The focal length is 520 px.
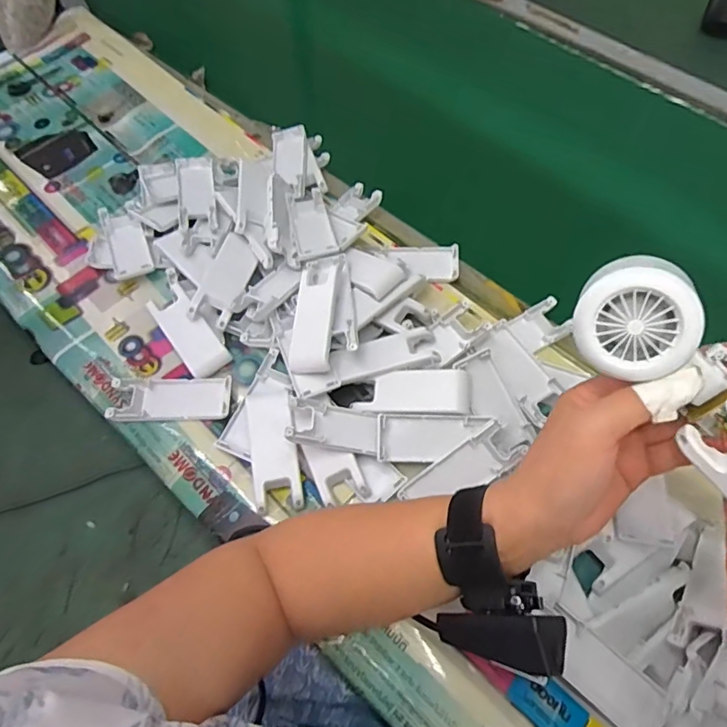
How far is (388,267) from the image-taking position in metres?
0.50

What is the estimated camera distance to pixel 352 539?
0.32 m

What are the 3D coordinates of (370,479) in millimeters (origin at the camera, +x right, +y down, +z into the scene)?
(6, 99, 446)

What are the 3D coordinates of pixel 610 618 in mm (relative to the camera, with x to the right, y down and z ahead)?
(174, 180, 369)

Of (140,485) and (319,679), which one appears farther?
(140,485)

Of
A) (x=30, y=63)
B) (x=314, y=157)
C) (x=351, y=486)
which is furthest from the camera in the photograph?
(x=30, y=63)

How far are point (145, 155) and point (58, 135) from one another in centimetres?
12.2

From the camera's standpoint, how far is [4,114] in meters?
0.68

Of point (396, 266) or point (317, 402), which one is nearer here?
point (317, 402)

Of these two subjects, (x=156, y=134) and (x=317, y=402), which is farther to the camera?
(x=156, y=134)

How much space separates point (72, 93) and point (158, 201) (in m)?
0.28

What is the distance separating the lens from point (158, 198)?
22.24 inches

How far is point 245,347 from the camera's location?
50.3 cm

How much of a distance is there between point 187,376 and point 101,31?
1.900ft

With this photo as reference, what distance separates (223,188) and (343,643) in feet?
1.51

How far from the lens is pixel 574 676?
36.3cm

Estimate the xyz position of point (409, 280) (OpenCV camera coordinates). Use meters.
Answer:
(0.043, -0.078, 0.492)

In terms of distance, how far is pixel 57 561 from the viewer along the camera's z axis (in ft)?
3.74

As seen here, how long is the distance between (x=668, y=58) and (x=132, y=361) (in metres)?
0.81

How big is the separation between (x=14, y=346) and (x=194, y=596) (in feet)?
4.75

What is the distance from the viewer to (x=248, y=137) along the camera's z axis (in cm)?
63.7

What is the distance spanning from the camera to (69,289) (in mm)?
537

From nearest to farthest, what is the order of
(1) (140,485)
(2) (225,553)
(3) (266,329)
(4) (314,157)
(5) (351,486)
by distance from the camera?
(2) (225,553), (5) (351,486), (3) (266,329), (4) (314,157), (1) (140,485)
